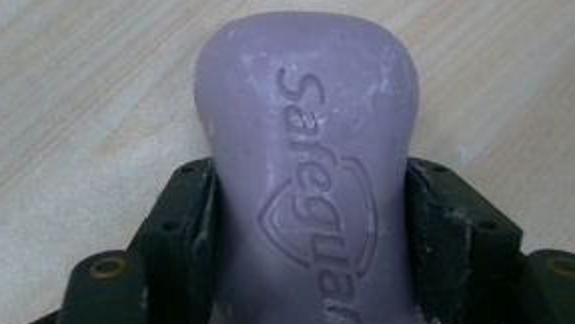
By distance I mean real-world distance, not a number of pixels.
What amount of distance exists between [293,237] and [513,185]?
0.08 metres

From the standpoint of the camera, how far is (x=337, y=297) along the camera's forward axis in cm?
7.6

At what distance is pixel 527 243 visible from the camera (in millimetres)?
123

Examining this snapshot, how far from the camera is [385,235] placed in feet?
0.27

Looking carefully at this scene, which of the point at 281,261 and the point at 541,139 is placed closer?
the point at 281,261

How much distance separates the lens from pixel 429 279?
3.18 inches

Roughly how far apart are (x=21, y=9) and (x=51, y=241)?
6.3cm

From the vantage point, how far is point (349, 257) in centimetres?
7.7

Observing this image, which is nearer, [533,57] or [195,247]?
[195,247]

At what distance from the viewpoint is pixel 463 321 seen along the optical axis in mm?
72

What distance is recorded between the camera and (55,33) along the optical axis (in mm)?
115

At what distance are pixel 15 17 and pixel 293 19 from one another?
8.0cm

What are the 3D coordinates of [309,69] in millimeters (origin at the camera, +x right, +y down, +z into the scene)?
(4, -17, 80)

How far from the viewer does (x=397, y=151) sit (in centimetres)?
8.5

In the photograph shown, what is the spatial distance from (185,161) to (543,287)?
0.08 meters

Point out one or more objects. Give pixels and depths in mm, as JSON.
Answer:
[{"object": "purple soap bar", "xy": [307, 221], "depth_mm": 77}]

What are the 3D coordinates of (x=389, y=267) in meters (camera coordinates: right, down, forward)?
(0.019, 0.019, 0.080)

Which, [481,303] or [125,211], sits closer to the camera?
[481,303]
